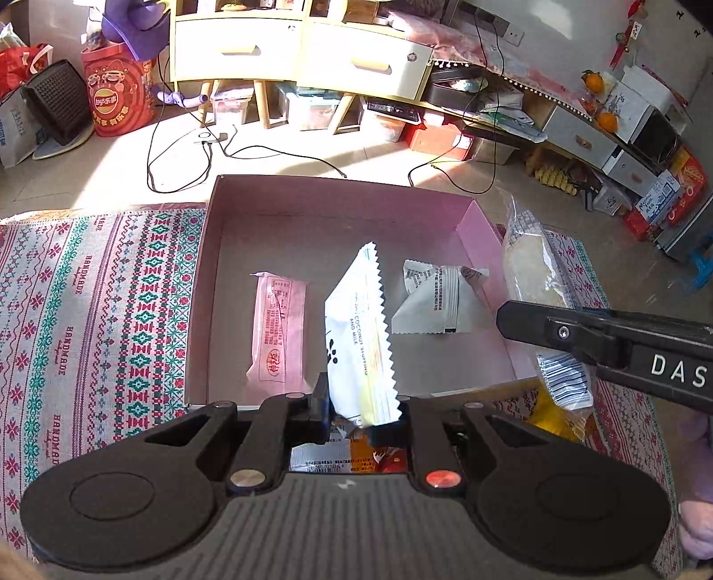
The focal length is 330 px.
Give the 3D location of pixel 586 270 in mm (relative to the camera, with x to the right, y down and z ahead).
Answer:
(338, -49, 378)

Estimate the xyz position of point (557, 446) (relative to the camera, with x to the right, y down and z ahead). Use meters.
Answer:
(0.051, 0.034, 0.063)

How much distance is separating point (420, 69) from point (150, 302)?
0.994 metres

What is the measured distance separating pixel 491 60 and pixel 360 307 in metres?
1.144

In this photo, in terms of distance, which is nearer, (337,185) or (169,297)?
(169,297)

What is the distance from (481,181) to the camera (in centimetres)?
107.1

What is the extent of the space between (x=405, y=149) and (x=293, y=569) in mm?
1200

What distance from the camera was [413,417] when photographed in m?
0.087

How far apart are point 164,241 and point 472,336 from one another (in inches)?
10.90

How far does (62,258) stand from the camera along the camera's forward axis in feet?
0.710

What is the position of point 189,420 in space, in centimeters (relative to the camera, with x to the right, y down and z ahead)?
(-4.3, 3.1, 8.0)

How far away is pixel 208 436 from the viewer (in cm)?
7.2

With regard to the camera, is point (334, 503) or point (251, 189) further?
point (251, 189)

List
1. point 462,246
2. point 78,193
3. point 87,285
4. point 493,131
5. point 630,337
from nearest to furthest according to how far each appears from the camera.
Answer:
point 630,337, point 87,285, point 462,246, point 78,193, point 493,131

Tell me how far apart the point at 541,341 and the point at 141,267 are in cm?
28.0

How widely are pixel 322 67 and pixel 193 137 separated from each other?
45.1 centimetres

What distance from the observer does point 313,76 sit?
808 mm

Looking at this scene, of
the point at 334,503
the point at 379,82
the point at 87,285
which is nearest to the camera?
the point at 334,503

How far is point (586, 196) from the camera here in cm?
125.7

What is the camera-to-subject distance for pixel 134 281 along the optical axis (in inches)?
8.97

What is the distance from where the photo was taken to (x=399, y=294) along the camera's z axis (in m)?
0.273

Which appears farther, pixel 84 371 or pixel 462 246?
pixel 462 246

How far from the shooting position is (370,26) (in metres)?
0.690
